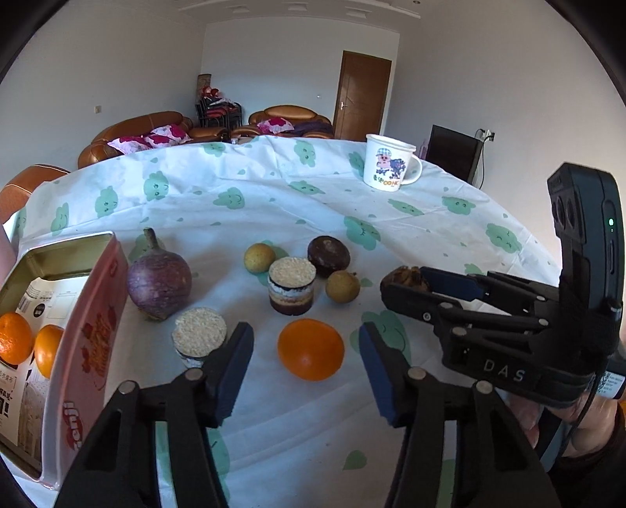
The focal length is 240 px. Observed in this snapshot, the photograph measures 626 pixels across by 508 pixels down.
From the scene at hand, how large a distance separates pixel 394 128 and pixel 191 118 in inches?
136.30

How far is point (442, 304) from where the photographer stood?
11.3 cm

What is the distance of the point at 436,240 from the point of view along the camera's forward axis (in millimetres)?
294

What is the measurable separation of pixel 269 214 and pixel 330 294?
15.5 cm

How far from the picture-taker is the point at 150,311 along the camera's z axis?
139mm

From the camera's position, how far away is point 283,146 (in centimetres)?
41.5

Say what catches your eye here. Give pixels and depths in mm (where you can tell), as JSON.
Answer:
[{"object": "purple fruit", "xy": [159, 281], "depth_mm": 136}, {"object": "pink tin", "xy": [84, 340]}, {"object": "orange", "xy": [311, 349], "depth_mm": 103}]

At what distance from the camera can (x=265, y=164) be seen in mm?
392

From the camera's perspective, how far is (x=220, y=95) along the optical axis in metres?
3.296

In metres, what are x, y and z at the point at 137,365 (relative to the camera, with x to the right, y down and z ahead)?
(-0.112, 0.065, 0.120)

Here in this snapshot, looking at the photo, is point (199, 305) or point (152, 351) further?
point (199, 305)

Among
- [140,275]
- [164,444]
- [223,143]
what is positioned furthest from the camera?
[223,143]

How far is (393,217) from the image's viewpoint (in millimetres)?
328

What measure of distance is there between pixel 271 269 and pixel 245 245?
7.7 cm

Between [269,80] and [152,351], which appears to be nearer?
[152,351]

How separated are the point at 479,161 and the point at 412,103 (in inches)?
82.19

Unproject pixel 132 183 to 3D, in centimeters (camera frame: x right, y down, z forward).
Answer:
(-28.3, -13.6, 29.5)

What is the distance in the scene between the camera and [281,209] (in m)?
0.304
